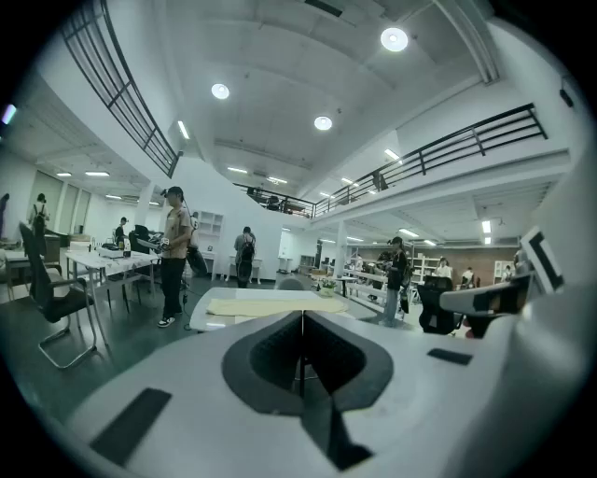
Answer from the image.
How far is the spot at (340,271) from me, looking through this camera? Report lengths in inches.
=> Roughly 176.3 in
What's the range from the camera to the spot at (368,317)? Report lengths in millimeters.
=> Roughly 848 mm
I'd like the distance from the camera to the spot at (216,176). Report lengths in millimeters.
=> Roughly 4029 mm
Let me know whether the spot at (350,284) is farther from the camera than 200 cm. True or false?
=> True
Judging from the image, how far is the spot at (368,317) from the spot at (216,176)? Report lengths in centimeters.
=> Roughly 524.3 cm
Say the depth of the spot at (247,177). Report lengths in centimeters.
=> Roughly 887.5 cm
